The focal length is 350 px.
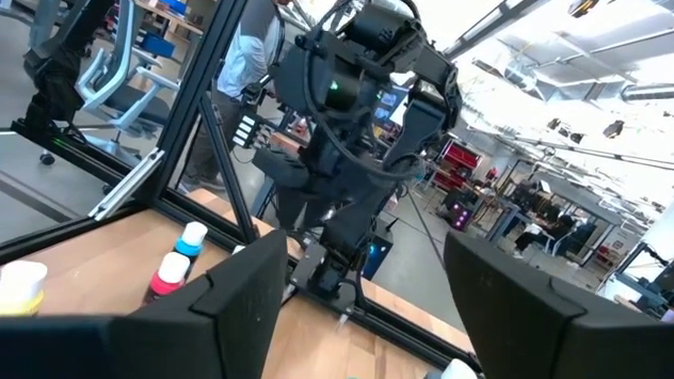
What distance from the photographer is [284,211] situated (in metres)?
0.416

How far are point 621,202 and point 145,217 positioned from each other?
5.510 meters

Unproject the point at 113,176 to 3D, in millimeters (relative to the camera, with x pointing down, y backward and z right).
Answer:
(-23, -627, -407)

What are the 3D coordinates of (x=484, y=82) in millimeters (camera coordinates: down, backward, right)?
(-1521, -4901, 2105)

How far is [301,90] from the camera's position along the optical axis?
31.9 centimetres

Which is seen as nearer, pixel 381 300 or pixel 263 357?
pixel 263 357

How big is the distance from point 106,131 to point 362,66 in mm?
2723

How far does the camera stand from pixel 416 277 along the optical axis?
338.9cm

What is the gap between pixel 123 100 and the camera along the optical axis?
6.722ft

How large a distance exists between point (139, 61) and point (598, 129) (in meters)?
5.284

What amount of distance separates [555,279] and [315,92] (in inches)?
10.66

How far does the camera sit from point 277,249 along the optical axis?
0.091 meters

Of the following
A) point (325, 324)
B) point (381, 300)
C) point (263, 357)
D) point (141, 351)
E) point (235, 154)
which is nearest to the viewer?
point (141, 351)

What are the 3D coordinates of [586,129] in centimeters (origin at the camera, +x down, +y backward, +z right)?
(-80.4, -461.1, 335.1)

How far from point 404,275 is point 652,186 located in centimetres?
340.1

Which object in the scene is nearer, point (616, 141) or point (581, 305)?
point (581, 305)

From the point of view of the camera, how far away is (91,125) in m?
2.554

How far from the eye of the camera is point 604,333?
5.3 cm

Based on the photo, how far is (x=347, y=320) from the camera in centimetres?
61.6

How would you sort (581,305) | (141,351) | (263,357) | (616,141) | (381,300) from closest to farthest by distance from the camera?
(141,351)
(581,305)
(263,357)
(381,300)
(616,141)

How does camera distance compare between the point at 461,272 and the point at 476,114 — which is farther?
the point at 476,114

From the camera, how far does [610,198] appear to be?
450.5 centimetres

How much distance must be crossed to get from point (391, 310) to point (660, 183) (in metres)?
5.012
